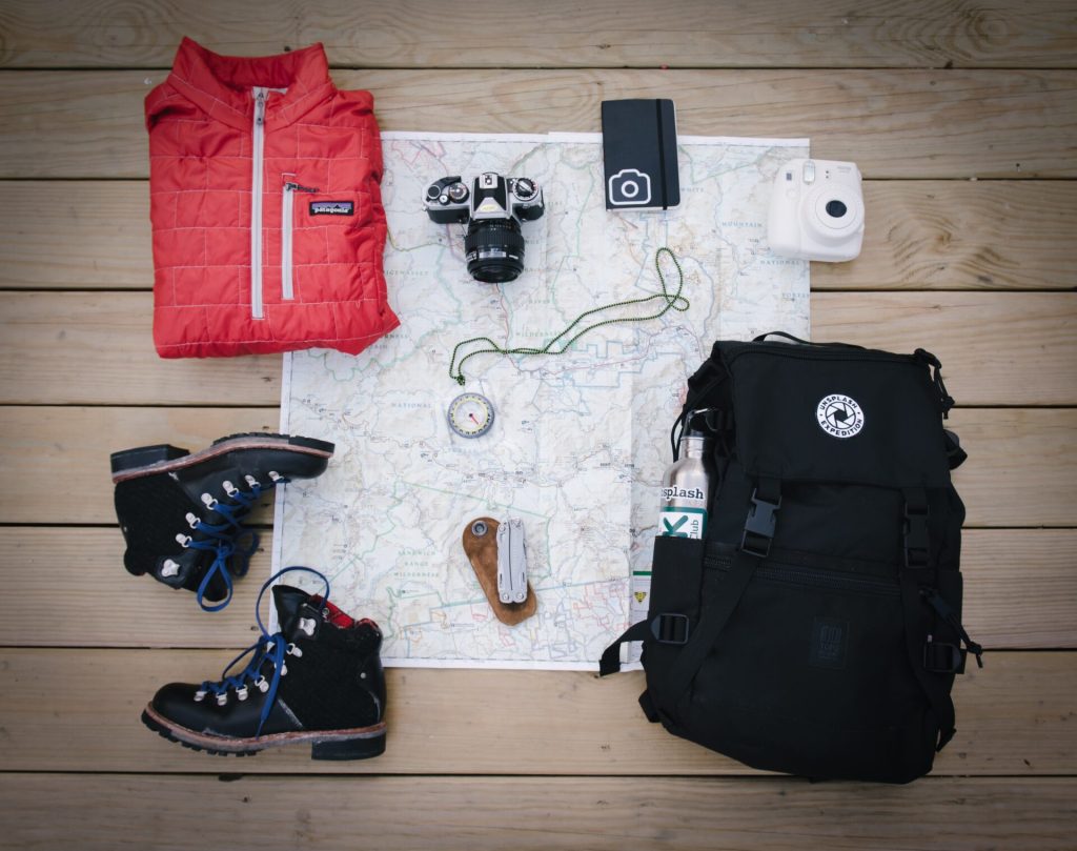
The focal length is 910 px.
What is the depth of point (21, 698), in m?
1.158
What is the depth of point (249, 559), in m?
1.167
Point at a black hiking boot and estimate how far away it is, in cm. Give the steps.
Location: (286, 686)
Edge pixels: (148, 727), (379, 659)
Apparent span = √((379 − 148)² + (727 − 659)²) = 241 px
Real span ≈ 29.3 cm
Distance from the camera = focal length × real span / apparent span = 910 × 29.3 / 241 = 110.6 cm
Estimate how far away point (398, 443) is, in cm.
117.3
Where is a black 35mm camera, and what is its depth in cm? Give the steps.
Location: (488, 220)
Edge pixels: (455, 177), (523, 270)
Apparent span = √((523 − 455)² + (270 − 177)²) = 115 px
Real span ≈ 14.2 cm
Distance from the camera = focal length × real span / apparent span = 910 × 14.2 / 115 = 112.4 cm
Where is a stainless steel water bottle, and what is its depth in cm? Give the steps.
Location: (689, 480)
Edge pixels: (677, 537), (704, 408)
Apparent span = √((704 − 677)² + (537 − 408)²) = 132 px
Real span ≈ 15.3 cm
Distance from the camera = focal length × real span / apparent span = 910 × 15.3 / 132 = 105.5 cm
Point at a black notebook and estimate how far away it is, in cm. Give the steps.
Location: (639, 154)
Edge pixels: (635, 100), (644, 208)
Apparent span = √((644 − 635)² + (208 − 100)²) = 108 px
Real span ≈ 14.2 cm
Distance from the camera = focal length × real span / apparent span = 910 × 14.2 / 108 = 119.6 cm
